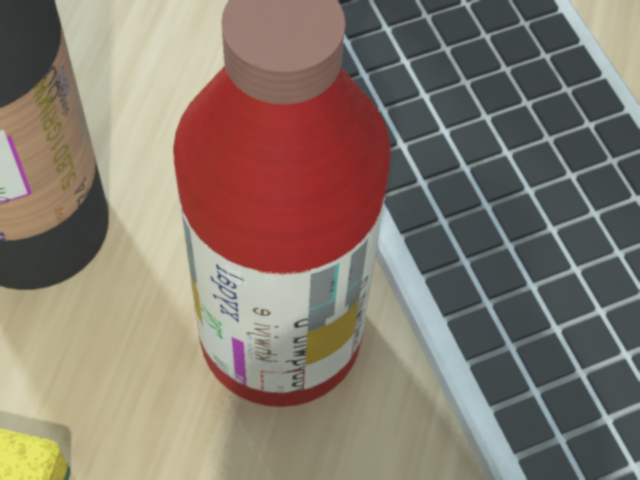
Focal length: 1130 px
which is nearer, pixel (37,357) or the bottle seen at (281,202)
bottle seen at (281,202)
Estimate depth: pixel (358,44). Report lengths in centimeters. Leave out the unit.
47.9
From this vantage point, how far off is pixel (416,259)? Report lengths in centimeters. Leave out the unit.
43.0
Camera-to-pixel (568,250) range? Report lengths in centimeters. Leave out the unit.
43.6
distance from camera to pixel (587,239)? Report lengths in centimeters. Leave out the unit.
43.7
